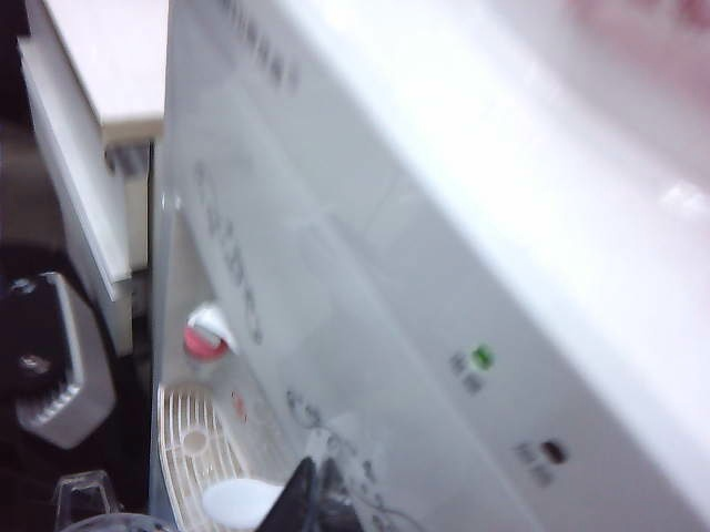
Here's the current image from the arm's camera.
Question: Depth reading at pixel (257, 308)?
Answer: 21.0 cm

Question: Work out how far pixel (163, 313) is from the camera's viewpoint.
Answer: 35.6 cm

Question: If you measured straight from pixel (586, 451) to pixel (105, 237) with a ruler, what would you get?
Answer: 55.5 cm

Question: Between pixel (586, 451) and pixel (256, 105), how much farther out is the latter?
Answer: 7.2 cm

Question: Tell me how far into the scene pixel (105, 237) sits, measured from the camera.
Answer: 54.9 cm

Question: camera to pixel (676, 197) distance pls
Answer: 13.5 cm

Question: Along the viewing direction, how far away is pixel (416, 514)?
Answer: 15.3 cm

